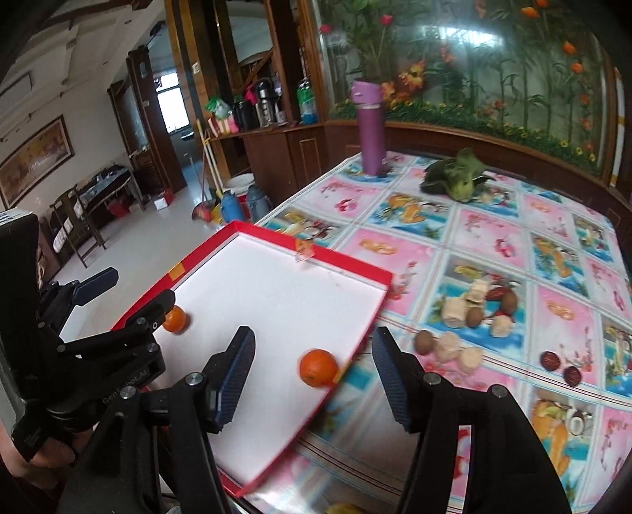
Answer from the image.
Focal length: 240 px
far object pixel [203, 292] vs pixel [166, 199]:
pixel [166, 199]
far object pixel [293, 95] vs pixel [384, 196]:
pixel [293, 95]
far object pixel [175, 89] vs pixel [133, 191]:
pixel [175, 89]
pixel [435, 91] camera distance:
0.93m
